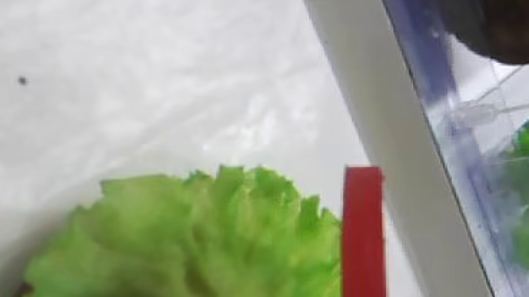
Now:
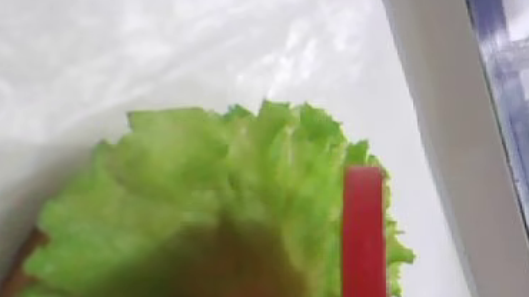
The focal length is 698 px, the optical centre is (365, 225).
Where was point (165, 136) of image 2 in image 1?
[133, 199]
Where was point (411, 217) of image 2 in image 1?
hidden
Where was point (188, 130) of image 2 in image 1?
[153, 193]
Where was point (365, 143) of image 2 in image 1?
[316, 198]
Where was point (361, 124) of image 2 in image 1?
[320, 182]
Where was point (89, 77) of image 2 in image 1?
[71, 154]
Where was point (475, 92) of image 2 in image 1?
[424, 148]
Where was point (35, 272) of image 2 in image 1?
out of view
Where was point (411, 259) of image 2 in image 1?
out of view
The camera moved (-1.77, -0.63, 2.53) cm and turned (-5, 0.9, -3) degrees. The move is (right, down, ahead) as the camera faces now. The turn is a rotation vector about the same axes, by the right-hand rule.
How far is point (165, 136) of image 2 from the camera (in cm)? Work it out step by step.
Match in image 1: (133, 199)
Lens distortion: small
With the camera's turn undone = (133, 199) rotated by (5, -0.9, 3) degrees = (122, 125)
Shift in x = 122 - 165 = -43 px
Pixels from centre = 122 - 365 = -243 px
Depth = (focal length × move right - pixels from centre × move ahead) / shift = (698 × (-1.77) - (-243) × 2.53) / (-43) = (-1235.46 - (-614.79)) / (-43) = -620.67 / (-43) = 14.4 cm
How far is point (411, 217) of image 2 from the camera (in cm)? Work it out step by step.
Match in image 1: hidden, so can't triangulate
Depth ≈ 25.3 cm
